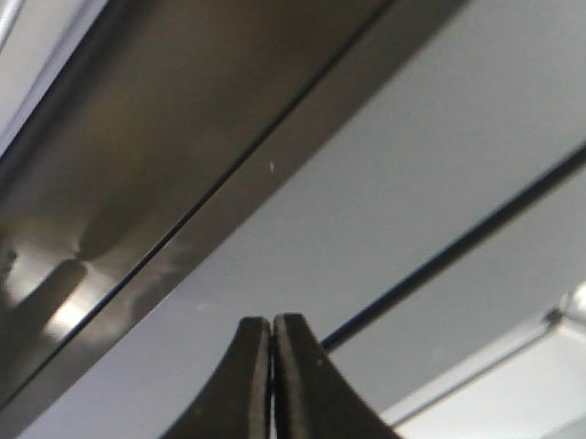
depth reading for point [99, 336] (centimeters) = 72.0
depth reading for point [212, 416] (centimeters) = 7.9
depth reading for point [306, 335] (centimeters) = 10.5
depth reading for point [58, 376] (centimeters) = 78.2
